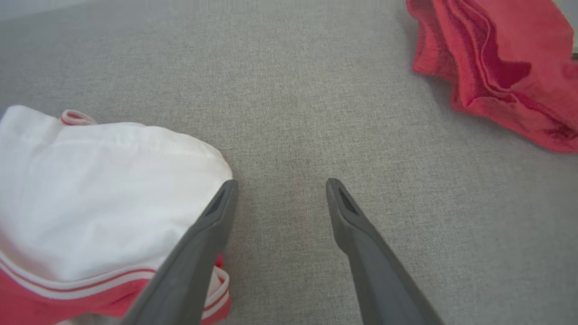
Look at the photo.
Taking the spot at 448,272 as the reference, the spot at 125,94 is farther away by 2 in.
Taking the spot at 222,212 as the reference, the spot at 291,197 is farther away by 2 in.
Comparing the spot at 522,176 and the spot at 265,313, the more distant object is the spot at 522,176.
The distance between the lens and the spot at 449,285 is 5 in.
